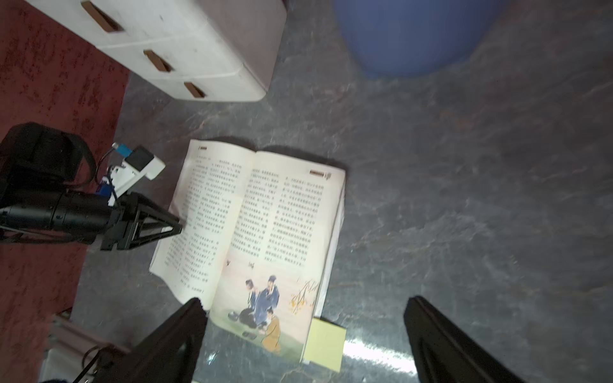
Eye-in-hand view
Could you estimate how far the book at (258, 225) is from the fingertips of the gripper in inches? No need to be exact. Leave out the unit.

10

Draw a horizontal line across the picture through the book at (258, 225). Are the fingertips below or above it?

below

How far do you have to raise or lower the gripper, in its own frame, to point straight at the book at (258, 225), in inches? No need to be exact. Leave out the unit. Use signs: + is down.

4

